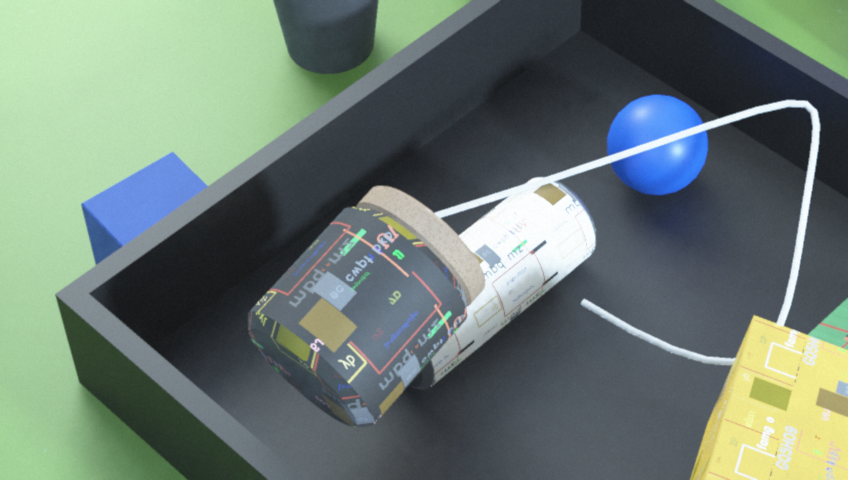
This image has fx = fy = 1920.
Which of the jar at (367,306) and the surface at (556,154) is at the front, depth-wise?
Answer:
jar at (367,306)
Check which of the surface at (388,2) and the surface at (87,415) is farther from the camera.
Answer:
surface at (388,2)
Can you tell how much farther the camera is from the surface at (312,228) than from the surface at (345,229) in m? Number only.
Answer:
0.172
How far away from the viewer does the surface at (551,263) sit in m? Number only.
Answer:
1.028
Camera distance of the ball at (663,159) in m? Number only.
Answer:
1.067
